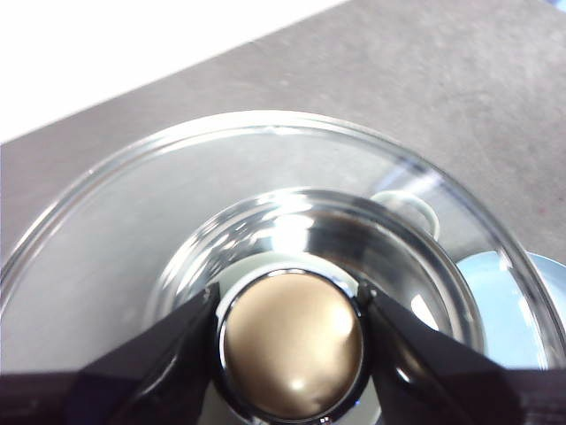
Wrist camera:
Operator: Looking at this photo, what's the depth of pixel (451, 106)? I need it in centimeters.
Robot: 63.0 cm
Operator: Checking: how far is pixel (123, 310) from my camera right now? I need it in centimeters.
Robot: 43.6 cm
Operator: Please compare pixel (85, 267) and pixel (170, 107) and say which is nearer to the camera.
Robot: pixel (85, 267)
